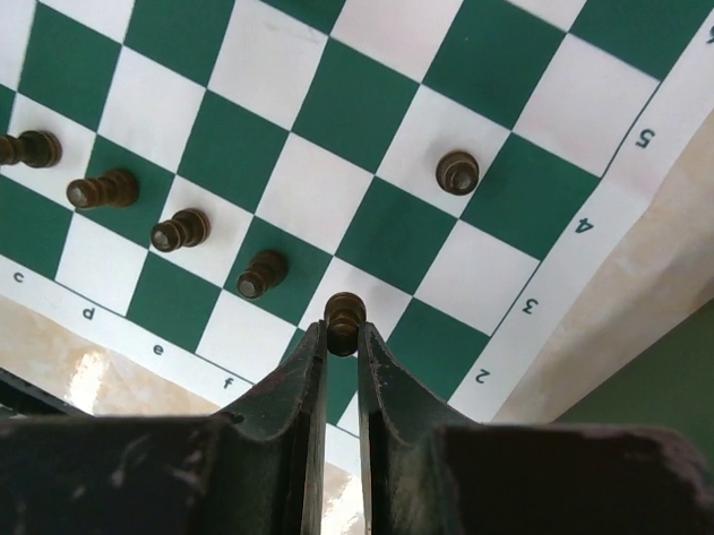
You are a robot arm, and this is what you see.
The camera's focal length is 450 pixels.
(1) how far away is the surface at x=555, y=246 from the camera in this shot
Report lengths in mm. Roughly is fine. Answer in JSON.
Solution: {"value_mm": 172}
(2) how far away is the surface at x=668, y=247 from the camera in this shot
Report lengths in mm. Roughly is fine. Answer in JSON.
Solution: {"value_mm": 168}
(3) how far away is the surface at x=541, y=346 from the camera in this shot
Report lengths in mm. Roughly is fine. Answer in JSON.
Solution: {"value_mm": 184}
(4) how far away is the surface at x=102, y=17 from the camera in this shot
Report lengths in mm. Roughly is fine. Answer in JSON.
Solution: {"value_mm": 170}
(5) how far away is the surface at x=164, y=334 from the camera in this shot
Report lengths in mm. Roughly is fine. Answer in JSON.
Solution: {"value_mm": 205}
(6) how far away is the surface at x=267, y=85 from the camera in this shot
Report lengths in mm. Roughly is fine. Answer in JSON.
Solution: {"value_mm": 169}
(7) Checking: how far is the surface at x=668, y=247 from the surface at x=267, y=85? Report lengths in mm. Roughly is fine. Answer in JSON.
Solution: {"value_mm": 165}
